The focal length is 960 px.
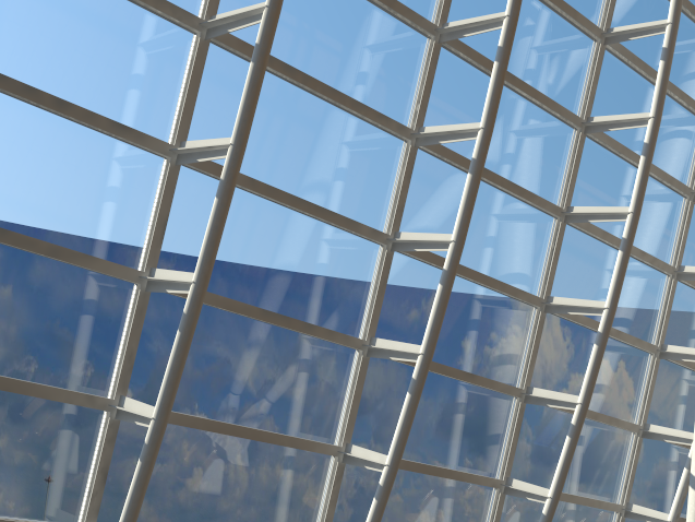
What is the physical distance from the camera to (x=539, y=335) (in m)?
11.8

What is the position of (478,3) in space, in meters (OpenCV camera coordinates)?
(1.39, -2.75, 10.93)

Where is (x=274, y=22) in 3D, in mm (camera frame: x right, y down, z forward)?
(-582, -1850, 7761)

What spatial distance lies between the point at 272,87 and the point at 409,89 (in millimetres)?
1794

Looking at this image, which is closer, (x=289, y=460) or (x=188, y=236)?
(x=188, y=236)

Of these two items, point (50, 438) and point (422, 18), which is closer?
point (50, 438)

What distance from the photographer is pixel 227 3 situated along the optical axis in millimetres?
8738

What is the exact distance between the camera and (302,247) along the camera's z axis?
9.39 meters

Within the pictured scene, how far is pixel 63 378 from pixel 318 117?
3552 millimetres

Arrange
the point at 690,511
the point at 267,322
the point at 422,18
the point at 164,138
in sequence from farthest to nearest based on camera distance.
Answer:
the point at 690,511 → the point at 422,18 → the point at 267,322 → the point at 164,138

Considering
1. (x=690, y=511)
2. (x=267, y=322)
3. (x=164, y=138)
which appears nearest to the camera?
(x=164, y=138)

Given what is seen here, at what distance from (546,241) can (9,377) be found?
6.87 metres

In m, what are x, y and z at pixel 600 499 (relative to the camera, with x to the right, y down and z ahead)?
(3.40, 3.21, 12.97)

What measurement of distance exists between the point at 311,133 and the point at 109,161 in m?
2.20

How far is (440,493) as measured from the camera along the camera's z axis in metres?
10.8

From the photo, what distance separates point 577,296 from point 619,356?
1.30 metres

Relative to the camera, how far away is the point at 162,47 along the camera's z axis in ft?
27.2

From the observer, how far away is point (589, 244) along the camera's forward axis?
12510mm

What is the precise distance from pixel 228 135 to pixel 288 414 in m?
2.72

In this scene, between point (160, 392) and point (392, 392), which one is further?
point (392, 392)

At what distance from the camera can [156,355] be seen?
831 cm

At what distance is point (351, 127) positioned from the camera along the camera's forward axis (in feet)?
32.0

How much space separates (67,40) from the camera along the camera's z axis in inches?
304
